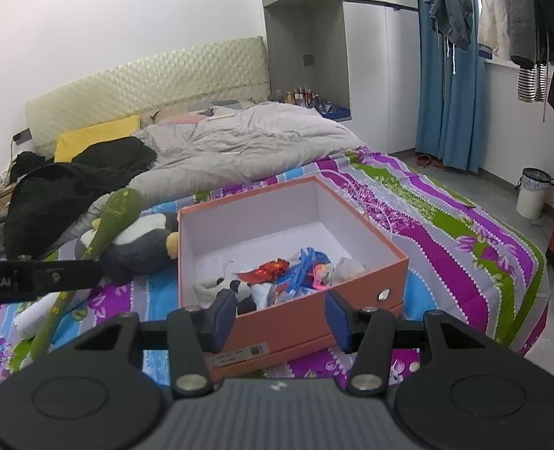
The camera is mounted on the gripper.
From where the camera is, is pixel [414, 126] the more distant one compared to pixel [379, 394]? yes
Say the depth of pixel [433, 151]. From the viewpoint of this photo, pixel [433, 151] is 2.22 m away.
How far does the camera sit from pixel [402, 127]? The camera is separated from pixel [402, 127] by 2.20 m.
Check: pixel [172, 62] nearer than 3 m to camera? yes
